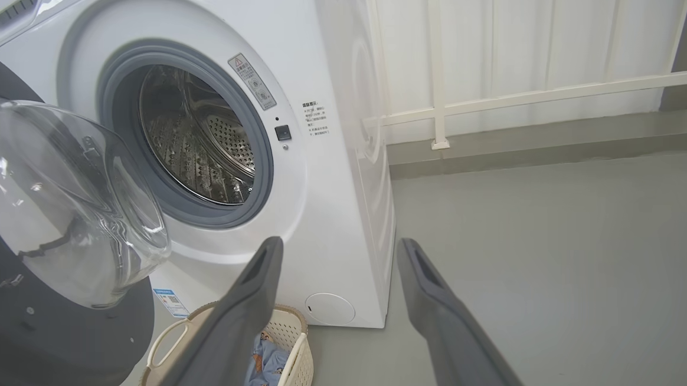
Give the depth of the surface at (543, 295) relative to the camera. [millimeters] 627 mm
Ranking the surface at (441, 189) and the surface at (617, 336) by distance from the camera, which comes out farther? The surface at (441, 189)
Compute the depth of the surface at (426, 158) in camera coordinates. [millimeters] 1236 mm
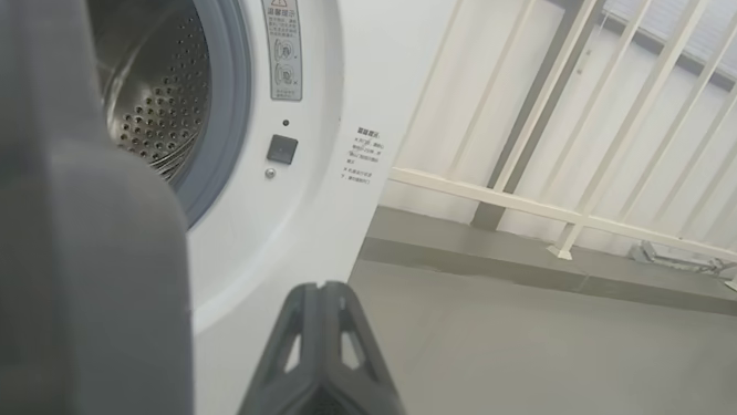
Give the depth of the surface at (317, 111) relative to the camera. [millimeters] 441 mm
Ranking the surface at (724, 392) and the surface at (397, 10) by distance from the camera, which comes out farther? The surface at (724, 392)
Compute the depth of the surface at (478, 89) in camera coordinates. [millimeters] 1589 mm
